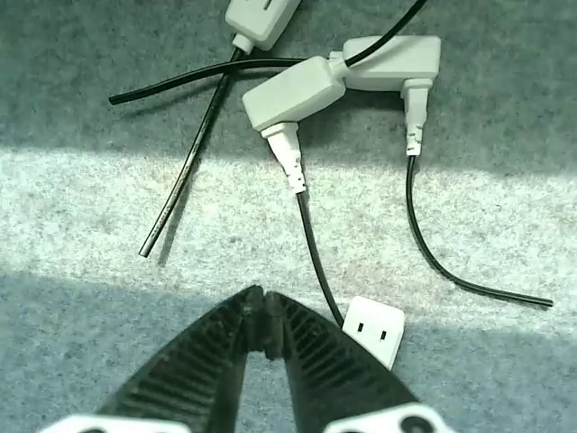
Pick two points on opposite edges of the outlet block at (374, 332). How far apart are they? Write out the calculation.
Real size ≈ 3.2 cm
Edge pixels: (344, 322), (400, 341)
Size in pixels = √((400 − 344)² + (341 − 322)²) = 59 px
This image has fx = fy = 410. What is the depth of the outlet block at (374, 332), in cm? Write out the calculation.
Depth = focal length × real size ÷ size in pixels = 410 × 3.2 ÷ 59 = 22.2 cm
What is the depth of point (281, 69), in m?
0.240
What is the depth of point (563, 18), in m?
0.224
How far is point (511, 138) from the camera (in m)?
0.227
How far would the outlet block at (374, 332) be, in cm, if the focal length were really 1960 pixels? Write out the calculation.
Depth = focal length × real size ÷ size in pixels = 1960 × 3.2 ÷ 59 = 106.3 cm
